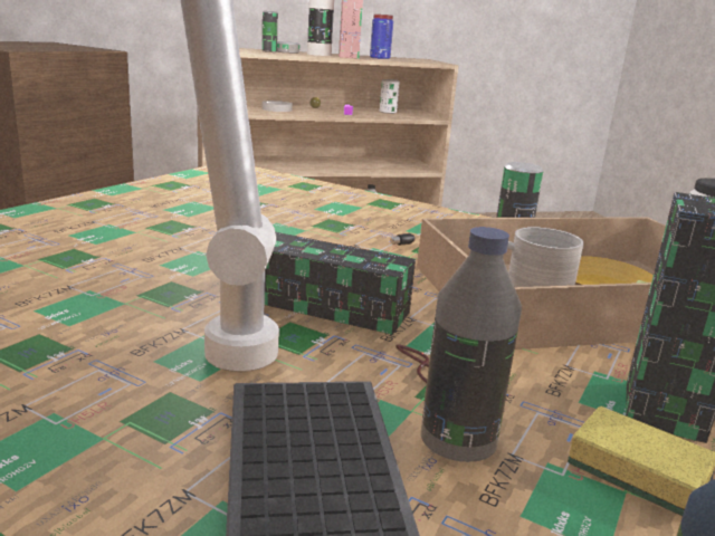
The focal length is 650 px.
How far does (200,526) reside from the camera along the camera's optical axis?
45.4 cm

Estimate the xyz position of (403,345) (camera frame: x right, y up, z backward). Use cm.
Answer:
(5.1, -8.6, -71.9)

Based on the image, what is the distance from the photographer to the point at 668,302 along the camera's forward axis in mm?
565

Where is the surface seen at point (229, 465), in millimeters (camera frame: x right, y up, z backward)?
(-98, -151, -498)

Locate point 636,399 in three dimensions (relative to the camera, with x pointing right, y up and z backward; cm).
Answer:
(25.7, -12.1, -60.2)

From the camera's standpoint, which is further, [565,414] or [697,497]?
[565,414]

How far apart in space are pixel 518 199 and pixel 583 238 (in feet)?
0.449

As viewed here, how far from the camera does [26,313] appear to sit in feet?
2.414

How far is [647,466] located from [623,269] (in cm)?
50.9

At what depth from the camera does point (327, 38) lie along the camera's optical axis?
2.303m

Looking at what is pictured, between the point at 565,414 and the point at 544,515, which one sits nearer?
the point at 544,515

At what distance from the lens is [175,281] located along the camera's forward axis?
33.41 inches

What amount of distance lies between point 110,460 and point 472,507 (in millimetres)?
283

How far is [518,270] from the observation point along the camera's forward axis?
2.733ft

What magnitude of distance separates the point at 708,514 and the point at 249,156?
17.56 inches

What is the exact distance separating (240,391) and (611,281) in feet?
1.959

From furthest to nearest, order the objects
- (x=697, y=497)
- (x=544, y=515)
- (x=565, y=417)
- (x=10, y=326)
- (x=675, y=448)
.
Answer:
(x=10, y=326) > (x=565, y=417) > (x=675, y=448) > (x=544, y=515) > (x=697, y=497)

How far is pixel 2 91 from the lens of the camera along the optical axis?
2.502 m

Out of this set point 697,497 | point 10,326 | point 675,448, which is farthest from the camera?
point 10,326

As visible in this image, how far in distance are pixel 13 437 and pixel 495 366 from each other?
1.288ft

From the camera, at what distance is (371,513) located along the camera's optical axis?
0.454 meters

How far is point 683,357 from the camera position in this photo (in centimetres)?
57.5

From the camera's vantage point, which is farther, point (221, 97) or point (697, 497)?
point (221, 97)
